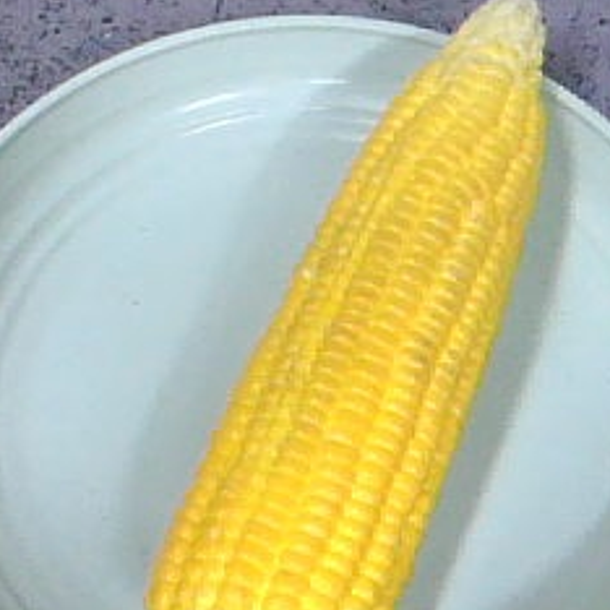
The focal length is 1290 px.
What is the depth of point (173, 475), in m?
0.305
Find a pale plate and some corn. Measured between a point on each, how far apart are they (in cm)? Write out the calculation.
Pale plate: at (92, 277), depth ≈ 32.3 cm
Corn: at (295, 533), depth ≈ 25.4 cm
Offset across the image ≈ 7.9 cm
Depth offset = 32.3 − 25.4 = 6.9 cm
Total distance = √(offset across the image² + depth offset²) = √(7.9² + 6.9²) = 10.5 cm
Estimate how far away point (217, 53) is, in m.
0.332
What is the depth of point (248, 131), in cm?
33.7
